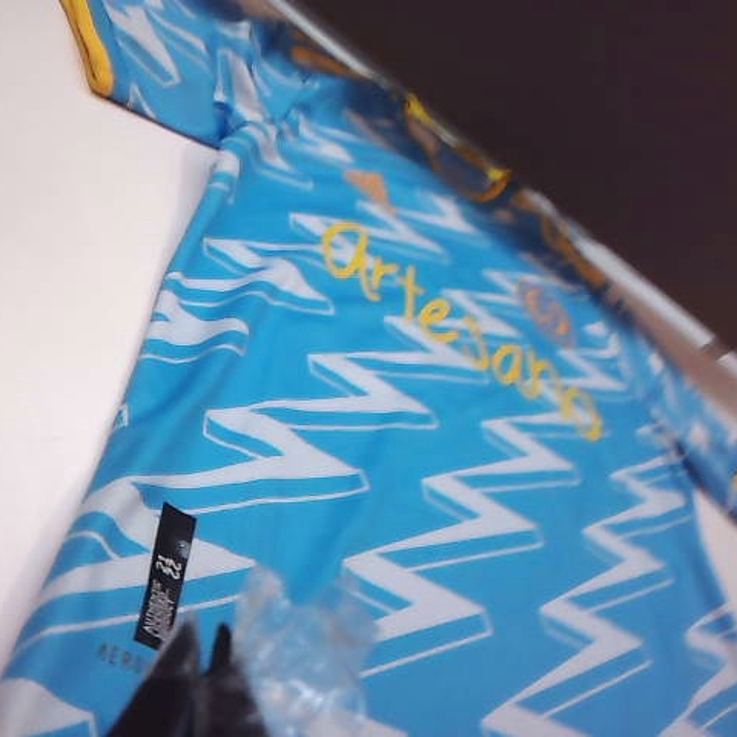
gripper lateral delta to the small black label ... Left by 3.0 cm
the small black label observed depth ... 24.8 cm
